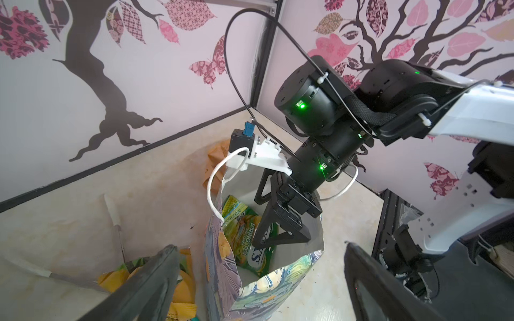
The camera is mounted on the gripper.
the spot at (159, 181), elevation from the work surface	0 millimetres
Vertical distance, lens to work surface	464 millimetres
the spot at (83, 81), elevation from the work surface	204 millimetres
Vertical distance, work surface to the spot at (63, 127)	110 millimetres
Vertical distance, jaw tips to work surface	366 millimetres
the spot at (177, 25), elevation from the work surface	316 millimetres
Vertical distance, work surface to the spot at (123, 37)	288 millimetres
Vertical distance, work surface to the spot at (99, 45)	274 millimetres
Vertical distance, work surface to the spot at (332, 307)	0 millimetres
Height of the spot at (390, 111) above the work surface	403 millimetres
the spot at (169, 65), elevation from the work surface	214 millimetres
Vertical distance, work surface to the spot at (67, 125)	113 millimetres
